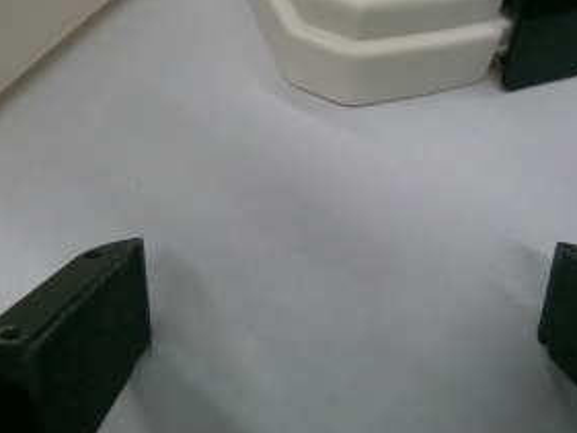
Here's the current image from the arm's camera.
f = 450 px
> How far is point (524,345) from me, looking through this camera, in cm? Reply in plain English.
Depth: 9.5 centimetres.
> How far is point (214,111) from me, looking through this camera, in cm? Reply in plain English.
Depth: 12.8 centimetres.
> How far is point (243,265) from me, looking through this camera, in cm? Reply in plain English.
Depth: 10.6 centimetres.
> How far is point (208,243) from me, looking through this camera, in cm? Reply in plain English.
Depth: 10.9 centimetres.
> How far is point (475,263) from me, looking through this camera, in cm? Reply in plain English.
Depth: 10.4 centimetres.
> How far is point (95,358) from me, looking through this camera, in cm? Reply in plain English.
Depth: 6.8 centimetres.
